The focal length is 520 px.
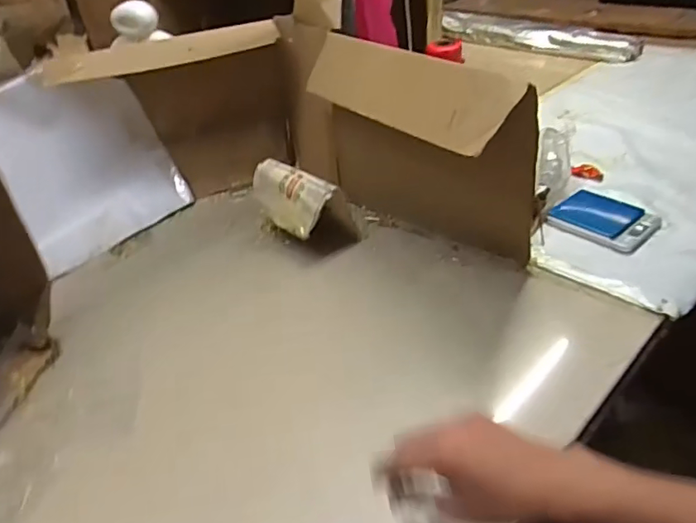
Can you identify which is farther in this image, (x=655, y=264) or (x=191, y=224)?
(x=191, y=224)

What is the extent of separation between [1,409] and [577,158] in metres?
1.025

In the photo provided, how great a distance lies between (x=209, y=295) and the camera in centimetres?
71.7

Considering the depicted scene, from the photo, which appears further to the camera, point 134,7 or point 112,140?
point 134,7

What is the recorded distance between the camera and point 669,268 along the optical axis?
717 mm

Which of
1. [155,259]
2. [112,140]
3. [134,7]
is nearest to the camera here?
[155,259]

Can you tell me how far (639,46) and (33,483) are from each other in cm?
172.2

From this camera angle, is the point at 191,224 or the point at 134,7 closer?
the point at 191,224

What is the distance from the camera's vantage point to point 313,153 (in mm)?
984

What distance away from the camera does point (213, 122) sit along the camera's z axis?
1.000m

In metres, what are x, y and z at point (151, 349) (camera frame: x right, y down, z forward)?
(-0.241, 0.107, 0.622)

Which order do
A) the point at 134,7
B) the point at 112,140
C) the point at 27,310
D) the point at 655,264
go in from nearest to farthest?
the point at 27,310
the point at 655,264
the point at 112,140
the point at 134,7

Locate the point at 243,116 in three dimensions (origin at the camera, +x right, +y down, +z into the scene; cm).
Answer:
(-20.0, -27.6, 100.2)

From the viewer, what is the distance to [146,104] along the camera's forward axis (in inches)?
37.20

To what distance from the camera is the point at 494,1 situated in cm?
222.5

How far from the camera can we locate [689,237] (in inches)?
29.92

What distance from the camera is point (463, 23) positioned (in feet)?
5.890

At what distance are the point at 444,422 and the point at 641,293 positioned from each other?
461mm

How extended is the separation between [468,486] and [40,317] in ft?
1.852

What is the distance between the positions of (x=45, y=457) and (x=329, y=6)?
72.0 cm

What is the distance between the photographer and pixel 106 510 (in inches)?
18.51

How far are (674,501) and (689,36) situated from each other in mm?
2056

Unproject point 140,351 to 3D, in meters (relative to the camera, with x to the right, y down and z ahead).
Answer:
(-0.253, 0.110, 0.619)
